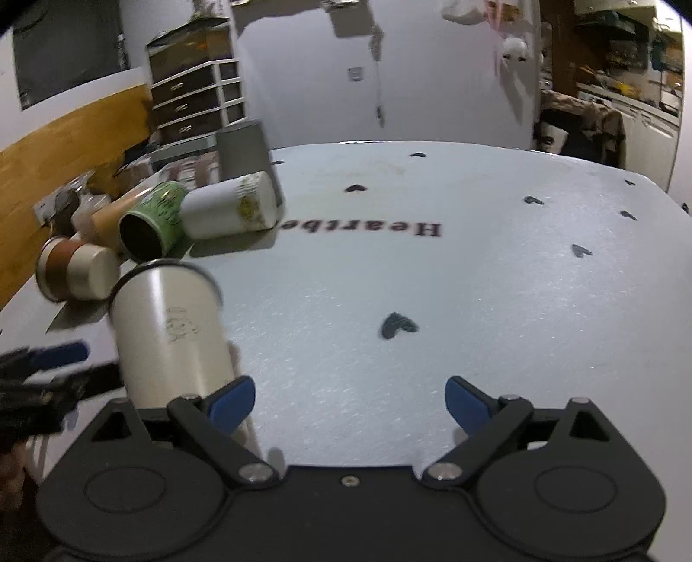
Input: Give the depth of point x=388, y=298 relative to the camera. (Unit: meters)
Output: 0.248 meters
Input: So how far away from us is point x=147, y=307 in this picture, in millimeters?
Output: 155 millimeters
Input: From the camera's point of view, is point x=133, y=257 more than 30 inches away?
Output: no
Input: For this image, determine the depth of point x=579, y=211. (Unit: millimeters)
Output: 333 millimeters
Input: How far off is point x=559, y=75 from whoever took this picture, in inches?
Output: 82.9 inches
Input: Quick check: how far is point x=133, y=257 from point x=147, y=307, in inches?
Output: 9.4 inches
